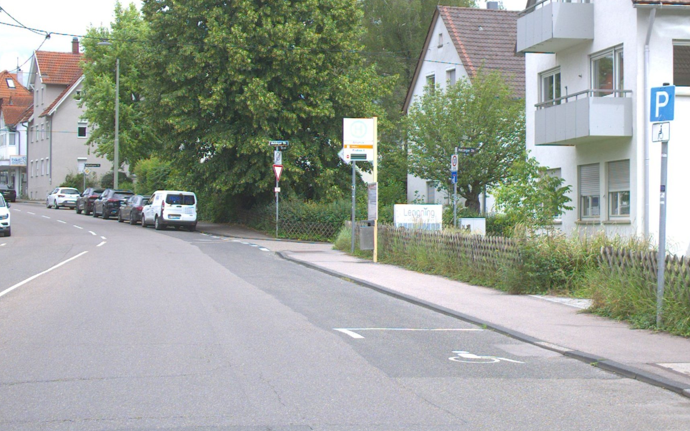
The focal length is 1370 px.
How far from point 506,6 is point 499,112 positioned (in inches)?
537

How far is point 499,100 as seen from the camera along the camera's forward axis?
58.9m

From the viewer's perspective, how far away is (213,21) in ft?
204

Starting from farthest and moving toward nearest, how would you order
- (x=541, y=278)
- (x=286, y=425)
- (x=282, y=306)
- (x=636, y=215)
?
1. (x=636, y=215)
2. (x=541, y=278)
3. (x=282, y=306)
4. (x=286, y=425)

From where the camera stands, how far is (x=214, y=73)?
6104 centimetres

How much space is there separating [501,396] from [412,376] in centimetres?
136

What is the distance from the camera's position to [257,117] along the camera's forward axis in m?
61.3

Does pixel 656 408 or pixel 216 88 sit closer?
pixel 656 408

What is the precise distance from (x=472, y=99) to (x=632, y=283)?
43.2m

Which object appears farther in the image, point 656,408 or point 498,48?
point 498,48

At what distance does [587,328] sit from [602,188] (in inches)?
813

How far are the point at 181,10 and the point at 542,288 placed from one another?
44.5 meters

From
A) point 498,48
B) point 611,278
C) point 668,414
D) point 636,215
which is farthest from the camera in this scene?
point 498,48

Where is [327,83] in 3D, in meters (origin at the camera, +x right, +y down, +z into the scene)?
(-0.79, -5.86, 61.21)

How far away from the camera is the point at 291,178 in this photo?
59.4 meters

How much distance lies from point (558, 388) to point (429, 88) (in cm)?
6252

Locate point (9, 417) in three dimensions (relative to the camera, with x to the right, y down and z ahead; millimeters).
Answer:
(-2379, 1427, 9742)

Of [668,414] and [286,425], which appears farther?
[668,414]

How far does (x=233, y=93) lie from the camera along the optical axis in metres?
59.9

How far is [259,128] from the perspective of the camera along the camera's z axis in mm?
60935

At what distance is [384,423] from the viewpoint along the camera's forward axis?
377 inches

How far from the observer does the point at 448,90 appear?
202 feet

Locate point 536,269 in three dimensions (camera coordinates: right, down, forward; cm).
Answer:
(307, 86, 2189)
